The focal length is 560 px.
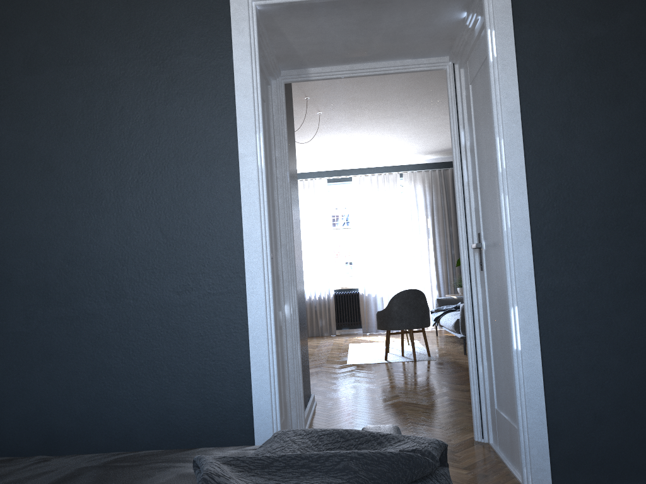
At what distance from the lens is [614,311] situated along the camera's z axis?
88.8 inches

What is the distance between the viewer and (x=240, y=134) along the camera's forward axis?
2358 millimetres

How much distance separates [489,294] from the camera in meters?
2.98

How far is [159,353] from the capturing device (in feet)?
7.75

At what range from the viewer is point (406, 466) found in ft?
3.14

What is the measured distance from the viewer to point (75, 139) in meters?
2.43

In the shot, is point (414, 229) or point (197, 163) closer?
point (197, 163)

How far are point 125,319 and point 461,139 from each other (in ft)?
6.81

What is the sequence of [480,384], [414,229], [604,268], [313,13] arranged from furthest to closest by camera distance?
[414,229] > [480,384] > [313,13] > [604,268]

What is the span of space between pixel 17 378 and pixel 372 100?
500cm

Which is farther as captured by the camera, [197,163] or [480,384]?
[480,384]

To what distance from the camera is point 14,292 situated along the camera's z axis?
2.42 metres

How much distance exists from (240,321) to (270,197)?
3.20ft

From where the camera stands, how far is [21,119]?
2.45 meters

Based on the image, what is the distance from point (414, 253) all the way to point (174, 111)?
7665 mm

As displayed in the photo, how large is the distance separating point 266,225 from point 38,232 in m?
1.00

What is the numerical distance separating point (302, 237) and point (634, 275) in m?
7.77

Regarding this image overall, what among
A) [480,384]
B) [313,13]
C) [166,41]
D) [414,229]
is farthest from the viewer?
[414,229]

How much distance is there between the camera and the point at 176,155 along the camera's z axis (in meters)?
2.40

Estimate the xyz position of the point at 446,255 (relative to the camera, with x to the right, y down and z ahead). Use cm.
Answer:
(213, 8, 967)

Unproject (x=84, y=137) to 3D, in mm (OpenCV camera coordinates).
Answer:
(-1035, -493, 2431)

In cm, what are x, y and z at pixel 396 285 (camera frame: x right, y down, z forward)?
(128, 61, 972)
